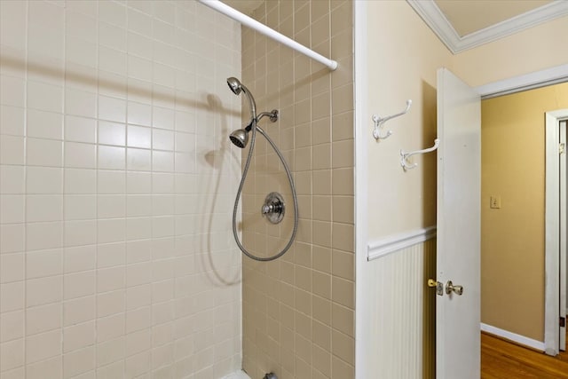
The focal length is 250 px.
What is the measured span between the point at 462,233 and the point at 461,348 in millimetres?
624

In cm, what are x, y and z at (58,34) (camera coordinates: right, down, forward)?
(-83, -57, 93)

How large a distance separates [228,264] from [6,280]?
0.83 meters

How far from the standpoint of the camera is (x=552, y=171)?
6.82 feet

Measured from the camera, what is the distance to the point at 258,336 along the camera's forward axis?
1.30 meters

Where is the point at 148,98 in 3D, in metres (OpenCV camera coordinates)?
(-0.60, -0.40, 1.12)

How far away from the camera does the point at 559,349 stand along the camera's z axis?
2.13 m

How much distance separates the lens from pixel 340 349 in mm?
911

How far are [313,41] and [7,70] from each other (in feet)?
3.55

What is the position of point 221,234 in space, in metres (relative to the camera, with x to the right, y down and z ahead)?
(-0.34, 0.24, 1.35)

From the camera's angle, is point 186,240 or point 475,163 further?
point 475,163

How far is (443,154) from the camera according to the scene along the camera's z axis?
121 centimetres

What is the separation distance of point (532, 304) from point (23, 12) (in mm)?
3710

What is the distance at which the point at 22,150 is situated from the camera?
2.85ft

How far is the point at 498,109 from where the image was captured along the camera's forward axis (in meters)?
2.37

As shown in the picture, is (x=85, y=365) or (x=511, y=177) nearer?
(x=85, y=365)

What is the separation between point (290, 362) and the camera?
1110mm

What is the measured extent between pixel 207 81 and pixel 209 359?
1.42 meters

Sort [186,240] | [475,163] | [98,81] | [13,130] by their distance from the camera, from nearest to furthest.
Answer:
1. [13,130]
2. [98,81]
3. [186,240]
4. [475,163]

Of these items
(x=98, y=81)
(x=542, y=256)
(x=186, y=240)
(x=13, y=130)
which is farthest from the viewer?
(x=542, y=256)

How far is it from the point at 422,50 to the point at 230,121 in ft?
3.63

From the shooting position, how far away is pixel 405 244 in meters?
1.18
